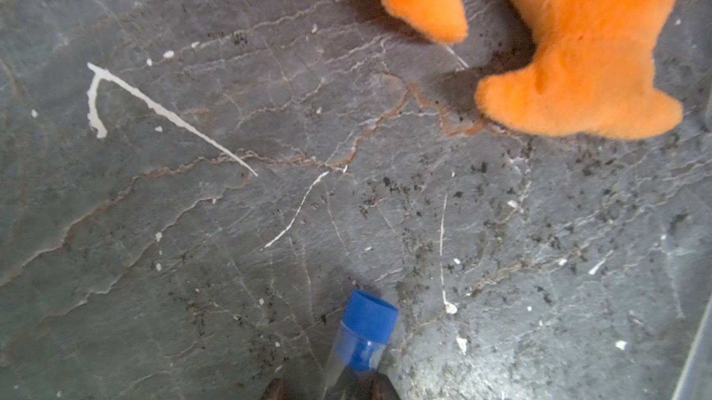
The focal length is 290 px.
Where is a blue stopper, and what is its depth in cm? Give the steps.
Position in the image: (369, 318)
Opposite edges: (346, 308), (394, 327)
Apparent span = √((394 − 346)² + (327 − 308)²) = 52 px
True span ≈ 1.6 cm
Distance = focal length × true span ÷ apparent span = 290 × 1.6 ÷ 52 = 8.9 cm
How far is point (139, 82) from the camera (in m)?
0.099
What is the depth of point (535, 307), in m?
0.099
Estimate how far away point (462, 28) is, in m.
0.087
